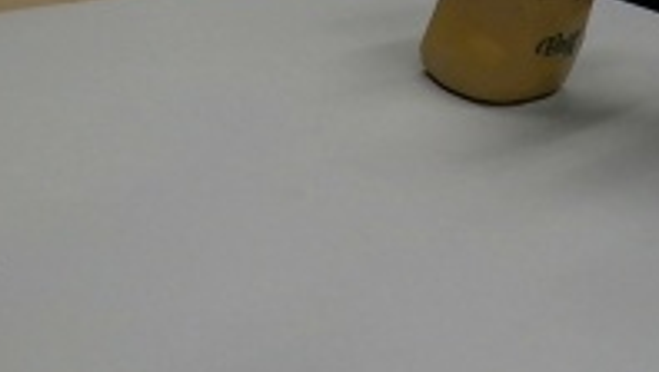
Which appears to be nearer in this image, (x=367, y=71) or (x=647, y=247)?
(x=647, y=247)

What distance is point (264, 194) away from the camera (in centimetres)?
28.8

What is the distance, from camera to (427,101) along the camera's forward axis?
1.278ft

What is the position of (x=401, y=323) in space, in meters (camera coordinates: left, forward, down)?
(-0.023, 0.232, 0.045)

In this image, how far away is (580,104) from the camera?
0.411 metres

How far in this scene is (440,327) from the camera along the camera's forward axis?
9.21 inches

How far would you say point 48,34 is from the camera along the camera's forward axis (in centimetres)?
40.3

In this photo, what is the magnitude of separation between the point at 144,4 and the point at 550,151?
26.6 centimetres

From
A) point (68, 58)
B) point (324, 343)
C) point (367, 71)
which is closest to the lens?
point (324, 343)

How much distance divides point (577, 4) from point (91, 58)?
0.813ft

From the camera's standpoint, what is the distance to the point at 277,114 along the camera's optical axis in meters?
0.353

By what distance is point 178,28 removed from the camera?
436 millimetres

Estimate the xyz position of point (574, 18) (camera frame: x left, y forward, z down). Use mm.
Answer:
(-121, 382, -83)

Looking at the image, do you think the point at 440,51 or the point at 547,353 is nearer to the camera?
the point at 547,353

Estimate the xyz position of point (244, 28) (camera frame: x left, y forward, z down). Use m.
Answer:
(0.053, 0.451, -0.096)

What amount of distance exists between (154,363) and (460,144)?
199mm

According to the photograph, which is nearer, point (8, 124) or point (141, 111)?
point (8, 124)

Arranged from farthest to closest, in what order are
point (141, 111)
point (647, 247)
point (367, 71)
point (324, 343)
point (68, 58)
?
1. point (367, 71)
2. point (68, 58)
3. point (141, 111)
4. point (647, 247)
5. point (324, 343)

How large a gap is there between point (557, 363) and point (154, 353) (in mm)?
124

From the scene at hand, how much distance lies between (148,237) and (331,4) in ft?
1.004

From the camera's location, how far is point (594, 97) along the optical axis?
0.423 m

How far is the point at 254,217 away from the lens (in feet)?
0.894

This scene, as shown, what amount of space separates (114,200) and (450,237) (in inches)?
5.06
